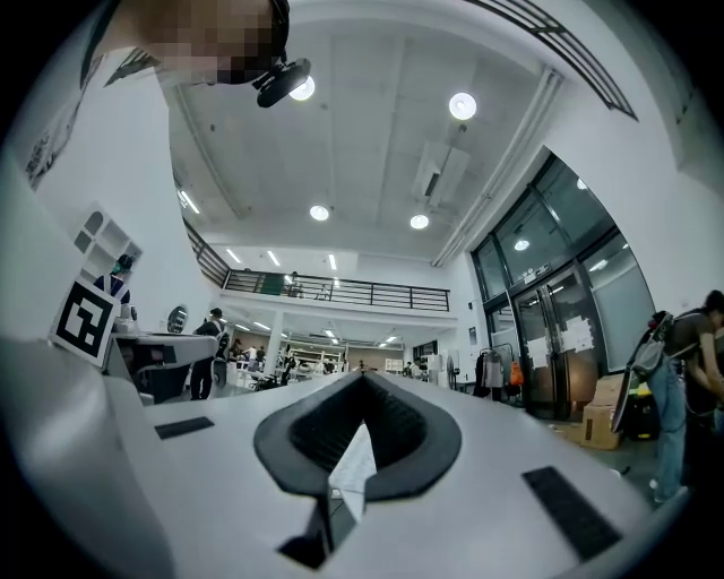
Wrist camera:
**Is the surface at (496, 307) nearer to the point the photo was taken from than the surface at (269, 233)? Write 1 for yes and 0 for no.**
1

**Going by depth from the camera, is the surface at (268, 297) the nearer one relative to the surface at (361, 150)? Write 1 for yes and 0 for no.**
0

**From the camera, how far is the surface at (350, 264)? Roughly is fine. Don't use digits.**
Twenty-one feet.

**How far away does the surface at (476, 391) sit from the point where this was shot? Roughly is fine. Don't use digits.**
Eleven feet.

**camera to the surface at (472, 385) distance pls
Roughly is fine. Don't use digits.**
Twelve feet.

